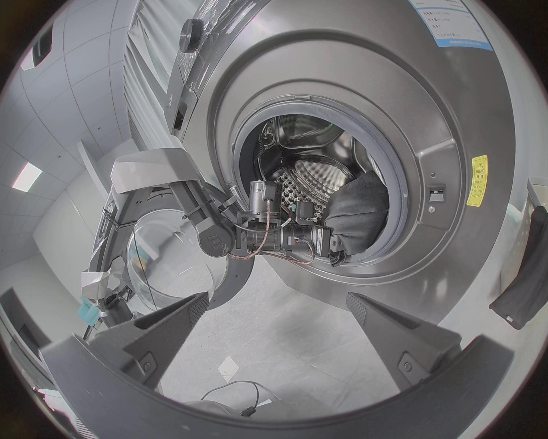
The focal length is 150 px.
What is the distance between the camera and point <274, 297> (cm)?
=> 61
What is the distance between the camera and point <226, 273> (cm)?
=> 42
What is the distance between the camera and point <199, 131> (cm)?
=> 27
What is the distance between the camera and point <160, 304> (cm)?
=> 36
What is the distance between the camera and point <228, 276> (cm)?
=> 43
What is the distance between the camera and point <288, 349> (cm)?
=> 39
